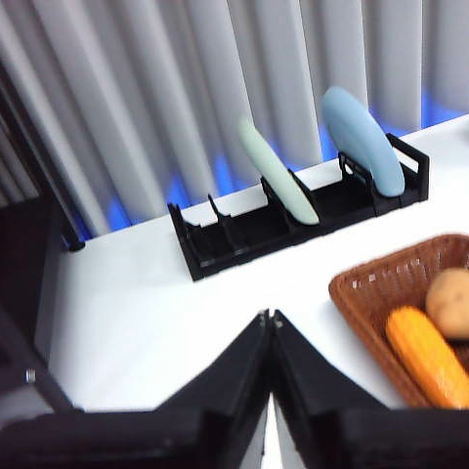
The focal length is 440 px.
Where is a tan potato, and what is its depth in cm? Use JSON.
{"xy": [459, 298], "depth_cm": 44.9}
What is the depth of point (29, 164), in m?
0.687
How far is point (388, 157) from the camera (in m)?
0.629
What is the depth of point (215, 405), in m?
0.079
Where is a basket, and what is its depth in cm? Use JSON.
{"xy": [367, 290], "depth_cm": 52.8}
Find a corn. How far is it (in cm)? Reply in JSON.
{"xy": [420, 346], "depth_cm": 43.0}
